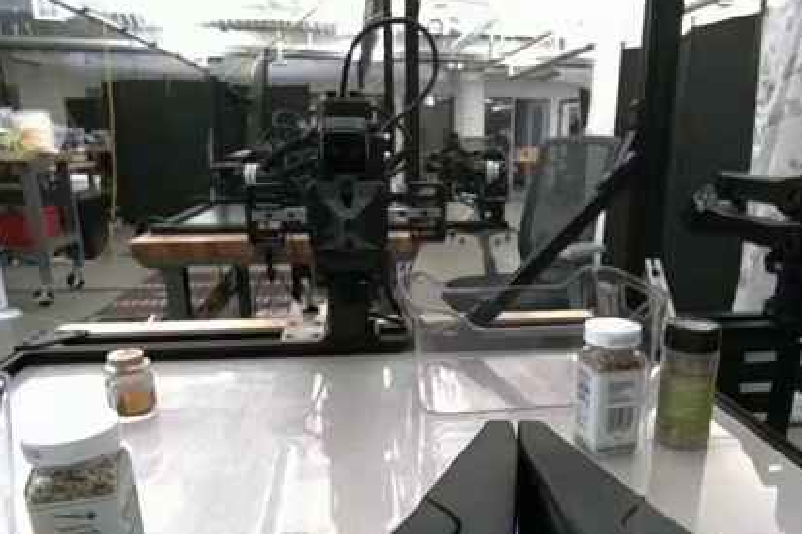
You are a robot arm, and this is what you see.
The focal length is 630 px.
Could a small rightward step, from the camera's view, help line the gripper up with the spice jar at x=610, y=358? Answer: yes
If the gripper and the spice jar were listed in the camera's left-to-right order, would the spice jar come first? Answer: no
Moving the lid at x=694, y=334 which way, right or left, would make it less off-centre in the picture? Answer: left
